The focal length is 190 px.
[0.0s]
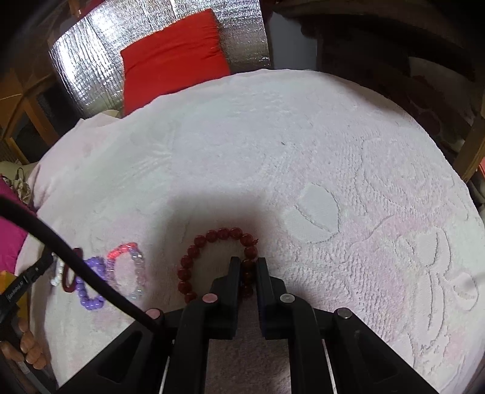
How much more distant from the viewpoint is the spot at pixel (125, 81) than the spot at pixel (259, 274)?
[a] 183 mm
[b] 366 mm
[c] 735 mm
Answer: b
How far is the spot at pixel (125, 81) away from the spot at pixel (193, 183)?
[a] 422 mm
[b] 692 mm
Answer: b
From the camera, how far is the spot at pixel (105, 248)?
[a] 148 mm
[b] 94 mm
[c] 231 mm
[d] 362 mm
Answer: a
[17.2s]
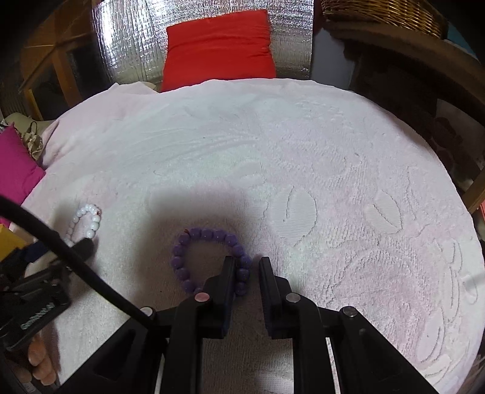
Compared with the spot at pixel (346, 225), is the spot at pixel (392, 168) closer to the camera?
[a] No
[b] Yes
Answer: a
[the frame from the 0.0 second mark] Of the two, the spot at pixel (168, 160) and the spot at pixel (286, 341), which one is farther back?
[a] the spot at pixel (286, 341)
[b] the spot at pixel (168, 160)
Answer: b
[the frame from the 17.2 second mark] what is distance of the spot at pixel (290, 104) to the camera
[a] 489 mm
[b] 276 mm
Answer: b
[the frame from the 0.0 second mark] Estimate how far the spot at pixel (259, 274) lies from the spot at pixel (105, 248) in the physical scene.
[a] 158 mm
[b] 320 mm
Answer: a
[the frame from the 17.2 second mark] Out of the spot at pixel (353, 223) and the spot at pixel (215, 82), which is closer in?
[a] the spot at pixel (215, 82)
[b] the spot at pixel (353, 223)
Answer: b
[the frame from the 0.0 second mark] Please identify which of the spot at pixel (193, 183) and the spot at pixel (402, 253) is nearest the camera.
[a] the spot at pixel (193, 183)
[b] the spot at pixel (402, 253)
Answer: b
